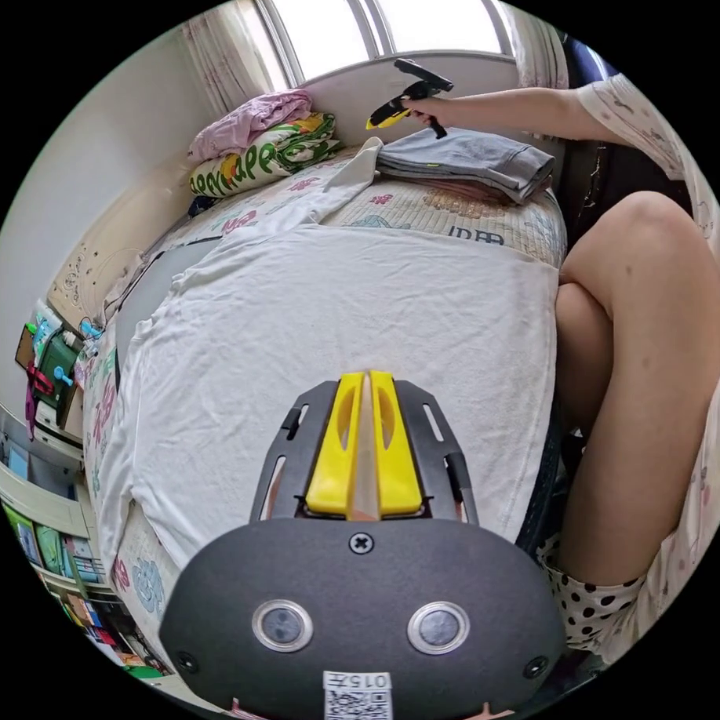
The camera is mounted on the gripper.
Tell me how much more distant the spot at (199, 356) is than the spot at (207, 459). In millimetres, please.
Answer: 84 mm.
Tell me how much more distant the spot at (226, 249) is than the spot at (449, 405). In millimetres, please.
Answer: 280 mm.
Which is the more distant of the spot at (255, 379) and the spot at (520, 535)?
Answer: The spot at (255, 379).
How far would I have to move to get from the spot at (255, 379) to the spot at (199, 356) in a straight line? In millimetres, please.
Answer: 140 mm.
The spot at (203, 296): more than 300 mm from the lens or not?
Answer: Yes.
